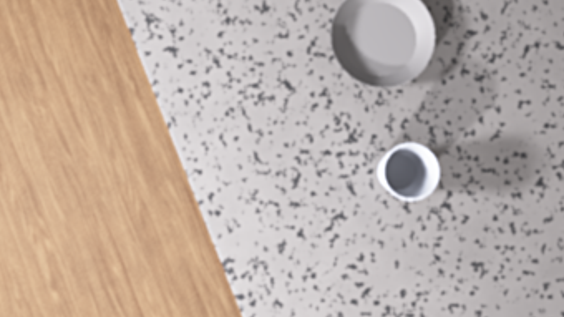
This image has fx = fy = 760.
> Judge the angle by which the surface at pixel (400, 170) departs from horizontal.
0°.
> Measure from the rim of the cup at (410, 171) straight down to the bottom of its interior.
3.2 in.
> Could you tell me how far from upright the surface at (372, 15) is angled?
90°.
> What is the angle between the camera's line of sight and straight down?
2°.
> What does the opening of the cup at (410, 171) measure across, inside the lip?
2.6 in.
